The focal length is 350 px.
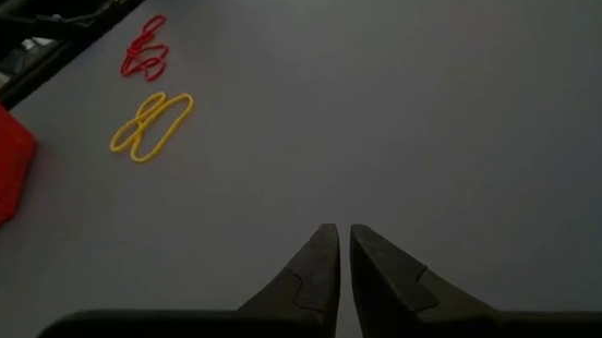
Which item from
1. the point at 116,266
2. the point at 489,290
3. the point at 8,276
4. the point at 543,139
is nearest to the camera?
the point at 489,290

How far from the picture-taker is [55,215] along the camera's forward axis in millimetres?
291

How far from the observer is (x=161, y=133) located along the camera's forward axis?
0.285m

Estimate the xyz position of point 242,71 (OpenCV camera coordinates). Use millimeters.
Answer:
(-45, -77, 283)

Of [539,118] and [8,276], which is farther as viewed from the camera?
[8,276]

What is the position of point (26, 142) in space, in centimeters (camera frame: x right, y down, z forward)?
(-29.3, -2.8, 38.7)

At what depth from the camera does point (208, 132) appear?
10.04 inches

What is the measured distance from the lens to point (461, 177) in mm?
147

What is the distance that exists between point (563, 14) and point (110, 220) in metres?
0.295

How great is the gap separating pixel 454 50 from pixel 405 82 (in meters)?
0.031

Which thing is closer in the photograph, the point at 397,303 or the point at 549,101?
the point at 397,303

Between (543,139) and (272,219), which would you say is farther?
(272,219)

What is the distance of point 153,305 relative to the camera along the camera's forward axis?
0.186m

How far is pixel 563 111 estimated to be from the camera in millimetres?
143

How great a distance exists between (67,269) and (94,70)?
30.8 centimetres

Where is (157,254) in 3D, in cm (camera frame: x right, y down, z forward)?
(-8.3, 5.0, 20.7)

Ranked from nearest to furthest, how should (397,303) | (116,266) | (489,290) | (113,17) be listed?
(397,303) < (489,290) < (116,266) < (113,17)

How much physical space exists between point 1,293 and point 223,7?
318 millimetres

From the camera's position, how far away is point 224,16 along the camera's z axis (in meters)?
0.364

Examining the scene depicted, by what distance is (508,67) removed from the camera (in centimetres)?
16.8

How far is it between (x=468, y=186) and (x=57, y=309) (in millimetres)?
247

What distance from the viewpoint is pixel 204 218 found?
0.677 ft

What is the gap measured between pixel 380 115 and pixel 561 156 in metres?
0.084
